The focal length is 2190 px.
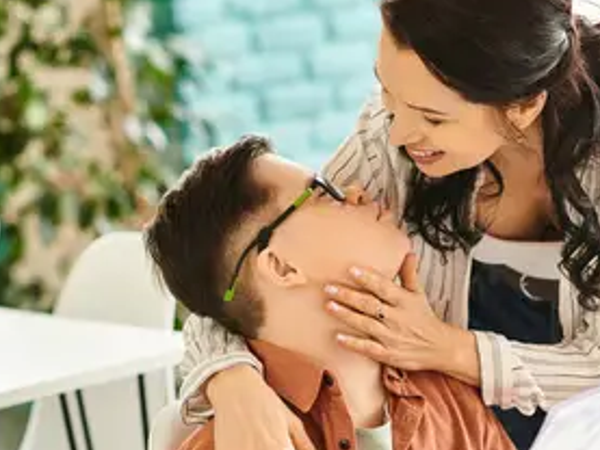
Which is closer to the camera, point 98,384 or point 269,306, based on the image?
point 269,306

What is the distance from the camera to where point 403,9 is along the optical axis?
6.82ft

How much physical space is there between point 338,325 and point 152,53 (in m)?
2.71

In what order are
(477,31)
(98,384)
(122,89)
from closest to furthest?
1. (477,31)
2. (98,384)
3. (122,89)

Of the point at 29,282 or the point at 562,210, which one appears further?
the point at 29,282

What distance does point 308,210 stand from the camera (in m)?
2.08

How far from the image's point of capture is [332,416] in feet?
6.67

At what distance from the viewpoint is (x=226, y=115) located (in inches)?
194

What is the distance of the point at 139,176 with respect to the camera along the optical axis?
4.81m

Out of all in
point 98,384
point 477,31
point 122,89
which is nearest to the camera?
point 477,31

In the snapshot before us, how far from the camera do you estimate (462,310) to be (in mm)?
2323

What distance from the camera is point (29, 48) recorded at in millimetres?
4814

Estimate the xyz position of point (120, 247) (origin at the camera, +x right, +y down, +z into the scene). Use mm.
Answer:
(-262, 33, 3221)

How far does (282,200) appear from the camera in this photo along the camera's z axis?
2074mm

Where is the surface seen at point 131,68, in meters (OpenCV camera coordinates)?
(-0.37, -0.34, 4.82)

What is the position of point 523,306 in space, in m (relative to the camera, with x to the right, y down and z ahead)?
(0.24, 0.09, 2.37)

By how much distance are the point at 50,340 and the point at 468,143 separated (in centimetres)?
96

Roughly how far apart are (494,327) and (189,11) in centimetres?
265

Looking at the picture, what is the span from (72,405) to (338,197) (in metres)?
1.25

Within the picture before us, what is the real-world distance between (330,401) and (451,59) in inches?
13.4

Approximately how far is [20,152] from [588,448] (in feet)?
10.2

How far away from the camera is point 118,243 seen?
10.6 ft

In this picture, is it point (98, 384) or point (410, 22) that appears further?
point (98, 384)
